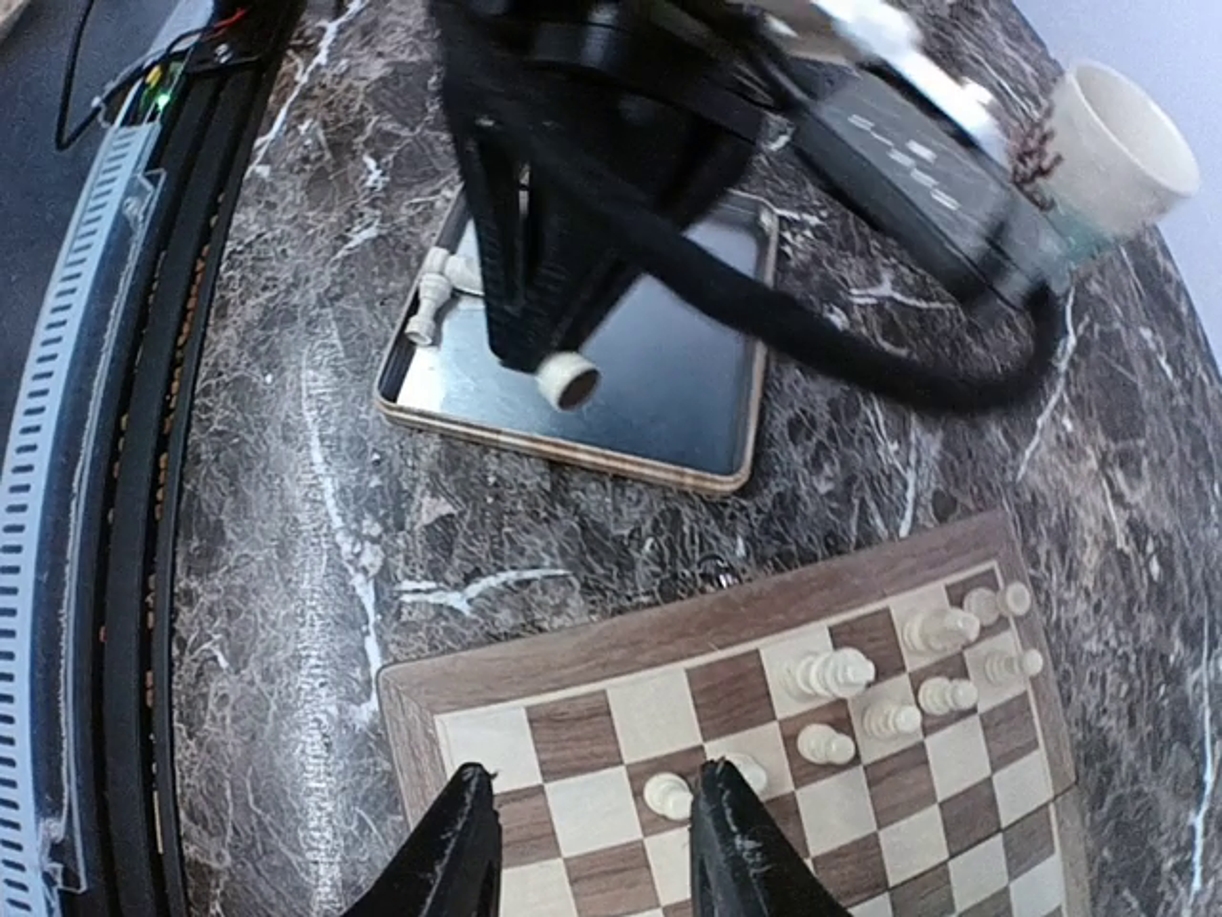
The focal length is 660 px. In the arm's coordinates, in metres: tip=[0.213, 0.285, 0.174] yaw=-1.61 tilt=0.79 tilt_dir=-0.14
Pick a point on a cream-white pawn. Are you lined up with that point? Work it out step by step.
Cream-white pawn: pixel (825, 746)
Going straight down, the gripper lands at: (556, 731)
Error right in the picture ≈ 0.095 m
Error up in the picture ≈ -0.008 m
Picture right, in the arm's axes = (cos(yaw), sin(yaw)) = (cos(-1.61), sin(-1.61)) = (-0.039, -0.999)
Picture up, in the arm's axes = (-sin(yaw), cos(yaw)) = (0.999, -0.039)
Move = error right * picture right + error up * picture up = 0.095 * (-0.039, -0.999) + (-0.008) * (0.999, -0.039) = (-0.012, -0.095) m
Target = tip + move = (0.213, 0.285) + (-0.012, -0.095) = (0.201, 0.190) m
Length of the move = sqrt((-0.012)^2 + (-0.095)^2) = 0.096 m
Lined up (within 0.02 m)? 0.096 >= 0.02, so no
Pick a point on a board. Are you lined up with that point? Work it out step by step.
Board: pixel (948, 820)
Going straight down, the gripper lands at: (556, 731)
Error right in the picture ≈ 0.163 m
Error up in the picture ≈ -0.052 m
Picture right, in the arm's axes = (cos(yaw), sin(yaw)) = (cos(-1.61), sin(-1.61)) = (-0.039, -0.999)
Picture up, in the arm's axes = (-sin(yaw), cos(yaw)) = (0.999, -0.039)
Move = error right * picture right + error up * picture up = 0.163 * (-0.039, -0.999) + (-0.052) * (0.999, -0.039) = (-0.058, -0.161) m
Target = tip + move = (0.213, 0.285) + (-0.058, -0.161) = (0.155, 0.124) m
Length of the move = sqrt((-0.058)^2 + (-0.161)^2) = 0.171 m
Lined up (within 0.02 m)? 0.171 >= 0.02, so no
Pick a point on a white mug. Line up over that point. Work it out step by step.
White mug: pixel (1104, 161)
Going straight down, the gripper lands at: (556, 731)
Error right in the picture ≈ 0.248 m
Error up in the picture ≈ 0.227 m
Picture right, in the arm's axes = (cos(yaw), sin(yaw)) = (cos(-1.61), sin(-1.61)) = (-0.039, -0.999)
Picture up, in the arm's axes = (-sin(yaw), cos(yaw)) = (0.999, -0.039)
Move = error right * picture right + error up * picture up = 0.248 * (-0.039, -0.999) + 0.227 * (0.999, -0.039) = (0.217, -0.257) m
Target = tip + move = (0.213, 0.285) + (0.217, -0.257) = (0.430, 0.028) m
Length of the move = sqrt(0.217^2 + (-0.257)^2) = 0.336 m
Lined up already (within 0.02 m)? 0.336 >= 0.02, so no
